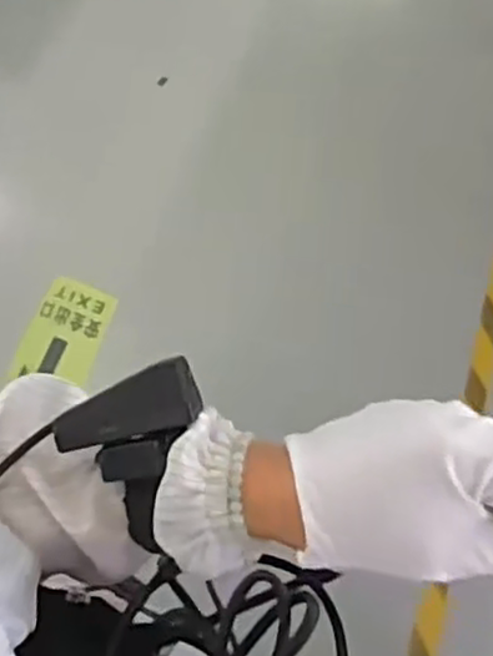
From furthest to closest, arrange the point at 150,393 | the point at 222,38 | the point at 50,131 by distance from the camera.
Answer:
the point at 222,38 > the point at 50,131 > the point at 150,393

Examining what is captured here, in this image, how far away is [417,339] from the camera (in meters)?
1.610

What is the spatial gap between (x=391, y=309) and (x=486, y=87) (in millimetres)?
632

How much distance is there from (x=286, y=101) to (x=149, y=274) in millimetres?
534

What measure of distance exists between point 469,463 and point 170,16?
1941 mm

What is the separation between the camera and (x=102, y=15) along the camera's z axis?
1951 mm

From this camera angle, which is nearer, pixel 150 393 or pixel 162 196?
pixel 150 393

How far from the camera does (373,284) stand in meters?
1.606

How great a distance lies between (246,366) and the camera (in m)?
1.632

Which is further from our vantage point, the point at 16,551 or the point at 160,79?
the point at 160,79

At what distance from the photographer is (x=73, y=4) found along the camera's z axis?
193.0 cm

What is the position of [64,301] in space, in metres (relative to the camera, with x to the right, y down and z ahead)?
(-0.363, -0.054, 1.508)

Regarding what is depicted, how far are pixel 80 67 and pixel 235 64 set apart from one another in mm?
405

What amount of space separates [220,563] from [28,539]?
0.094 meters

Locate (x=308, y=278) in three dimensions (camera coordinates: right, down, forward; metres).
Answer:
(0.119, -0.109, 1.613)

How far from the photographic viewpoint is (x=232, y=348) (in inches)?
64.17

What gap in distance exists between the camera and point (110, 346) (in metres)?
1.586

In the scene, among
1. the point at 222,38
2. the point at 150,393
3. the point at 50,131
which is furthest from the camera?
the point at 222,38

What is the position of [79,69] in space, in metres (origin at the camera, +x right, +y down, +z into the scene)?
(-0.396, -0.617, 1.724)

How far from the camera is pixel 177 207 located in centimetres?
156.0

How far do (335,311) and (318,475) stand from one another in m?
1.272

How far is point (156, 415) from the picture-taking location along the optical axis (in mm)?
378

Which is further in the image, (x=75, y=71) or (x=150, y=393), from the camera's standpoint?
(x=75, y=71)
